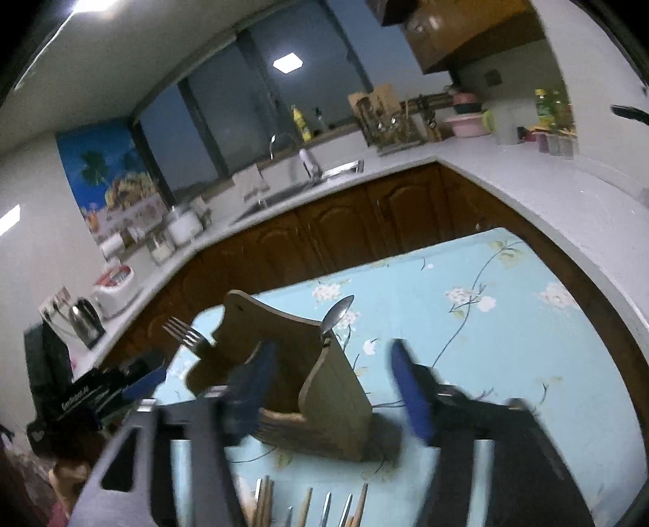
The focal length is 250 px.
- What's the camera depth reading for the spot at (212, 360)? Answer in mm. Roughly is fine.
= 198
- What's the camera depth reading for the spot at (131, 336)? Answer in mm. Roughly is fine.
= 769
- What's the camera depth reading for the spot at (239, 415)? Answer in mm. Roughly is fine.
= 68
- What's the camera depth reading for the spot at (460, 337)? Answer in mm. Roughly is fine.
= 248
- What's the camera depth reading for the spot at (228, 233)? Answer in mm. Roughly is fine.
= 1192
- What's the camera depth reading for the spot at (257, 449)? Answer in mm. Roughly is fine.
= 224
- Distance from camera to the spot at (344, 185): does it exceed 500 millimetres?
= yes
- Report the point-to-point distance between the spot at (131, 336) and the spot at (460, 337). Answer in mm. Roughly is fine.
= 1116
